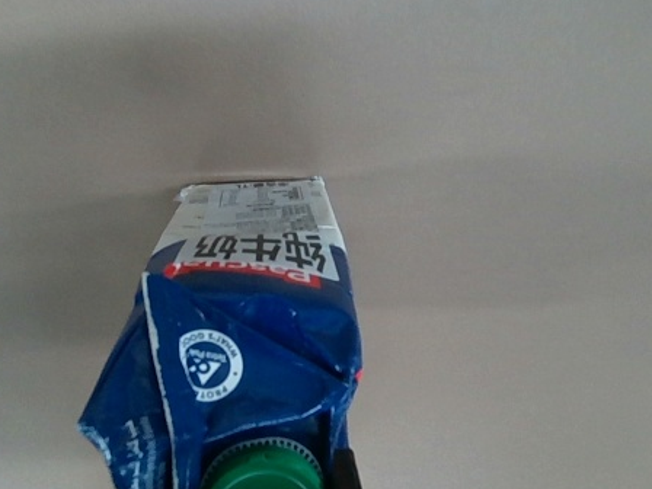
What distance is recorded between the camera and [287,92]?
0.916ft

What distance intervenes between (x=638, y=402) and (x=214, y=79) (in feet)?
1.119

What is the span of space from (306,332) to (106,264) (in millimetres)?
203

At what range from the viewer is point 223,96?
0.277 meters

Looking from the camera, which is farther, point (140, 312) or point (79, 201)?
point (79, 201)

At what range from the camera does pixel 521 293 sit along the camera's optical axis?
0.341 meters

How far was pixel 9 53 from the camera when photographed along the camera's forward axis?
258 millimetres

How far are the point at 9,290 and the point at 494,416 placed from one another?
315 millimetres

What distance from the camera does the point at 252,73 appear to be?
0.899ft

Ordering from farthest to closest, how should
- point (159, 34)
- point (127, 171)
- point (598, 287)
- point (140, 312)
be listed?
point (598, 287) → point (127, 171) → point (159, 34) → point (140, 312)

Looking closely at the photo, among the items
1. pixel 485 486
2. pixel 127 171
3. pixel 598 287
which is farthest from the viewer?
pixel 485 486

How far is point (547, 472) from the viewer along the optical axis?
1.332 feet

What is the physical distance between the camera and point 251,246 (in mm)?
187

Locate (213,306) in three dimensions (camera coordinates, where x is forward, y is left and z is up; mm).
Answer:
(139, 28, -15)

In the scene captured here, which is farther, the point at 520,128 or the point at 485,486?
the point at 485,486

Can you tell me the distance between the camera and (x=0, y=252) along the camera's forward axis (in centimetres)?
29.8

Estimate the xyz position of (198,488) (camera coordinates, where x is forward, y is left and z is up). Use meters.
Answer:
(0.123, 0.029, -0.055)

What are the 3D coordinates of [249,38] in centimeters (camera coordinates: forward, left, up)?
(26.7, 3.6, 9.7)

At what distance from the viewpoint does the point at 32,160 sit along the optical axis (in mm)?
280

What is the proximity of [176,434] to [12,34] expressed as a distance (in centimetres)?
22.5

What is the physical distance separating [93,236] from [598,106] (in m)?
0.273

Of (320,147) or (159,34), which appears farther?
(320,147)

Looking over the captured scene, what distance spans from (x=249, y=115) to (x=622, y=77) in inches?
7.34
